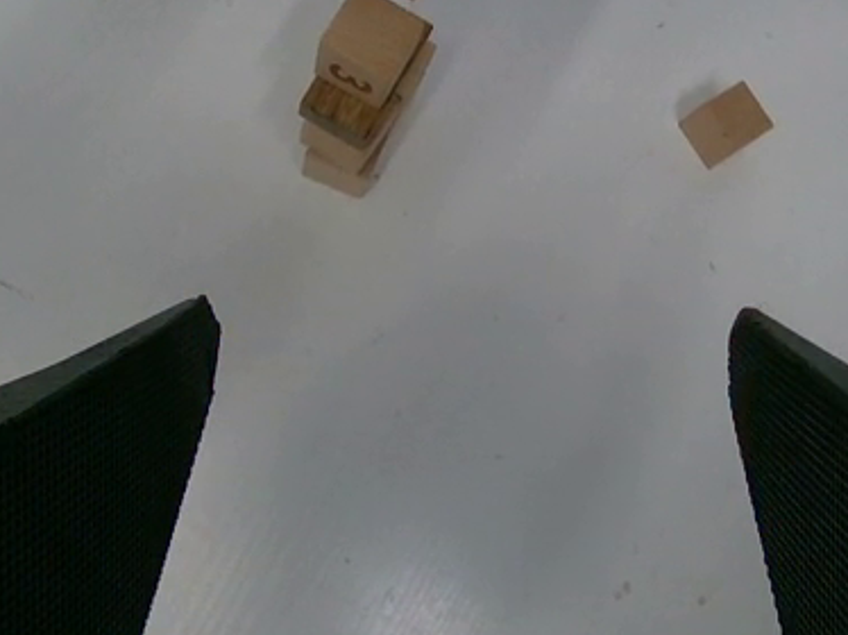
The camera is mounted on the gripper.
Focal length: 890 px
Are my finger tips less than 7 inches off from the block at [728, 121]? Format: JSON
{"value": false}
